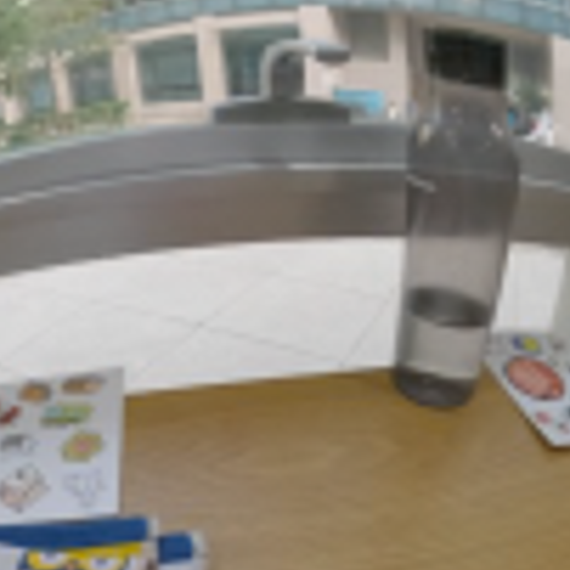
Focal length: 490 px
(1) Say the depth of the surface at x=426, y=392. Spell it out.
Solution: thirteen inches
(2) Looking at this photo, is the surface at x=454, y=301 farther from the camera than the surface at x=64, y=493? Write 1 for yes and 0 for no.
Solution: 1
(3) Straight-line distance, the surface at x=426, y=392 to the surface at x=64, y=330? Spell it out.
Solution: fifty inches
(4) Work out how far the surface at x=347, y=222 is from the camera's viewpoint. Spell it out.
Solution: sixteen inches
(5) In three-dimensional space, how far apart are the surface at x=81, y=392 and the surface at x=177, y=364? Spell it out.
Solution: forty-four inches
